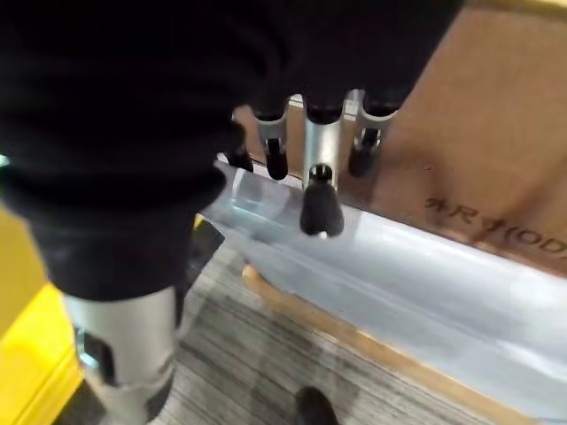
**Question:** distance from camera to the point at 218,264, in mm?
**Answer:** approximately 664 millimeters

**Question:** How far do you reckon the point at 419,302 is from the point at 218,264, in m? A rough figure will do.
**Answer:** approximately 0.56 meters

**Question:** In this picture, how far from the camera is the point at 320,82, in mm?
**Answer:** approximately 77 millimeters

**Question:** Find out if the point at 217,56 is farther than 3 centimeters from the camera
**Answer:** yes

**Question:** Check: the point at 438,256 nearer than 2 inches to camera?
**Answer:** no

